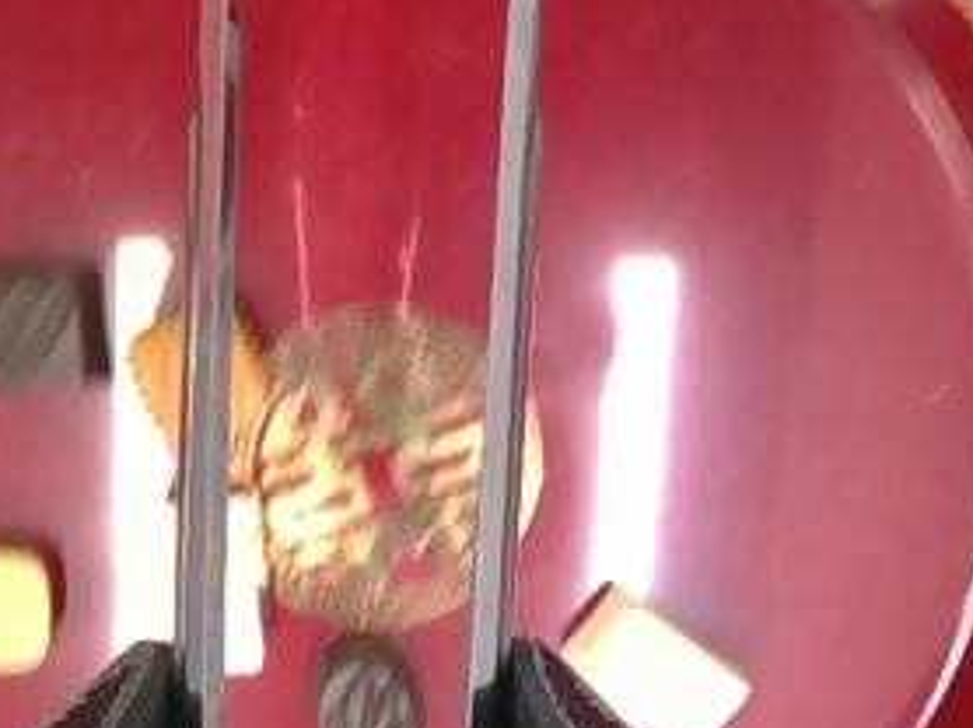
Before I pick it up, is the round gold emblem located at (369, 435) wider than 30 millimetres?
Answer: Yes
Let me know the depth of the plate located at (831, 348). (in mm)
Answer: Approx. 299 millimetres
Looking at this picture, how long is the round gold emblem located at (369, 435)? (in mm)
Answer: Approx. 72 millimetres
